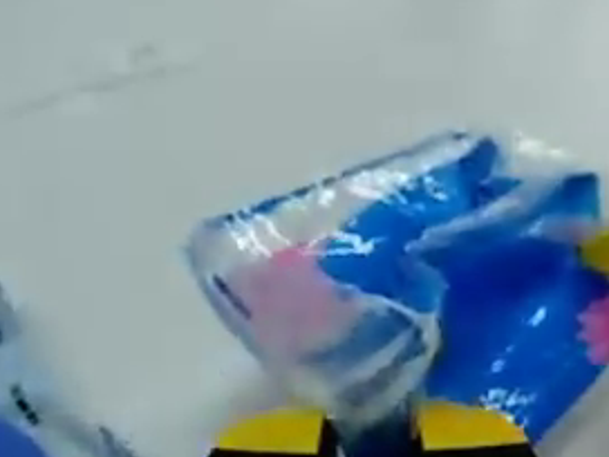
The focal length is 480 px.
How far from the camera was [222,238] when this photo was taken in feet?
0.423

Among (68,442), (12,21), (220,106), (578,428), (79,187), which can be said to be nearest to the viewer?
(68,442)

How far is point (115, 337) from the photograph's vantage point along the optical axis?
19.6 cm

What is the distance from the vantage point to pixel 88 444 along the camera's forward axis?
0.509 feet

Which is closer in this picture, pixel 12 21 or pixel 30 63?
pixel 30 63

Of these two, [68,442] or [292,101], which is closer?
[68,442]

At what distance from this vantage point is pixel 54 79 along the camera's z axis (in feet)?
1.038

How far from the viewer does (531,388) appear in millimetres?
131

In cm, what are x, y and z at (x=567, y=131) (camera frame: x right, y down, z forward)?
(21.9, -8.0, 34.9)

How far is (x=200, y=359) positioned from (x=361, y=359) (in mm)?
108

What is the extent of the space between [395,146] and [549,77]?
0.235 m

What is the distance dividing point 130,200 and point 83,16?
0.259m

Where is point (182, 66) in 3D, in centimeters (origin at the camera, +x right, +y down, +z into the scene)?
(-9.6, -12.2, 34.2)

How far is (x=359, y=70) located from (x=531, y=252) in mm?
256

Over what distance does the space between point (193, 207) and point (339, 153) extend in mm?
98

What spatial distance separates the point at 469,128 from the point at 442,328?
23.3 centimetres

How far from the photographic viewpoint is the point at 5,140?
269 millimetres

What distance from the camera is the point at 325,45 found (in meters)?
0.387

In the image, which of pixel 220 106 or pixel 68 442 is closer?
pixel 68 442

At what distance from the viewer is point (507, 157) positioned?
0.177 meters

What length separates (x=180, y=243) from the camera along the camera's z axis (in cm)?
23.4

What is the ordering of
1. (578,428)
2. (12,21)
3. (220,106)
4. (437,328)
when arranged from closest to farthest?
(437,328) < (578,428) < (220,106) < (12,21)

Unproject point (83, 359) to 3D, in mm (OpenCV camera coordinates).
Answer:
(-97, 57, 186)
